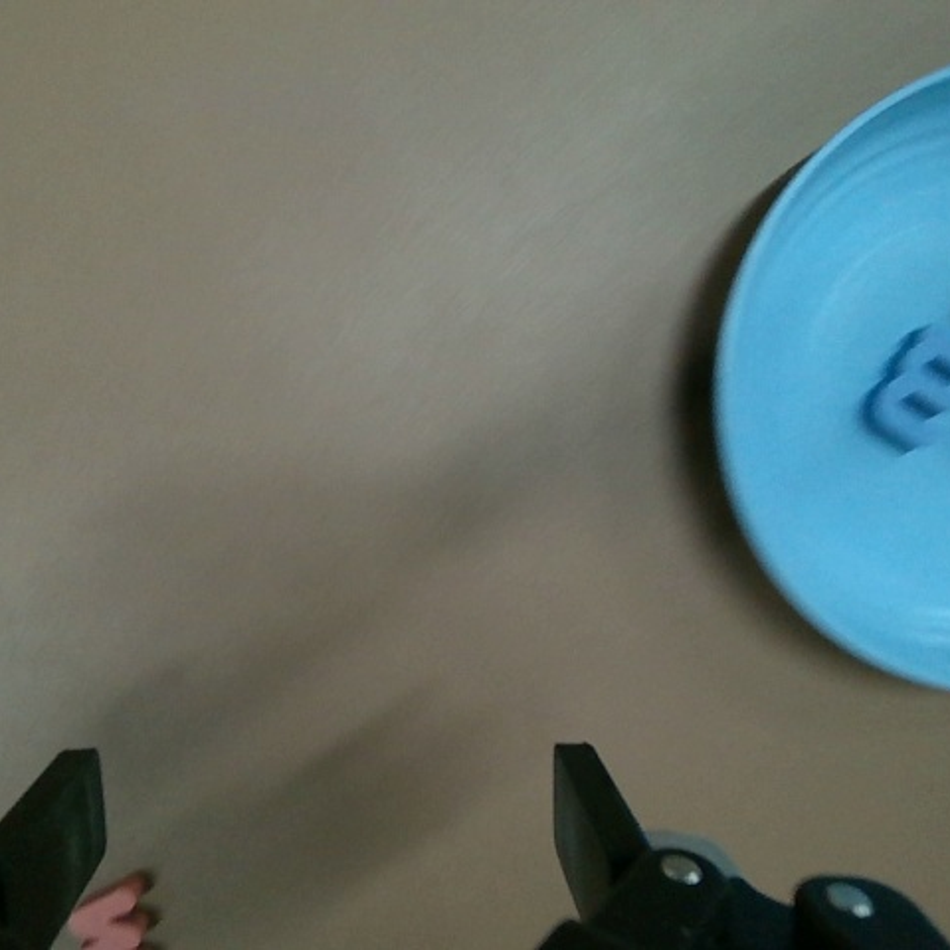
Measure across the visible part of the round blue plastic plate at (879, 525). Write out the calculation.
Actual size ≈ 16.6 cm
Edges: (861, 115), (861, 658)
Size in pixels = 658 - 115 = 543 px
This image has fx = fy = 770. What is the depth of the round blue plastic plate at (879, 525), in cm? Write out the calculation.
Distance = focal length · actual size / size in pixels = 770 · 16.6 / 543 = 23.5 cm
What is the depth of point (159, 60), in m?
0.247
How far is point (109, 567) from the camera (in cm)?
25.8
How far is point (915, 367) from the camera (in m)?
0.249
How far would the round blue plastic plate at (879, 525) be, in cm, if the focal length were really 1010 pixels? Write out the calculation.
Distance = focal length · actual size / size in pixels = 1010 · 16.6 / 543 = 30.9 cm
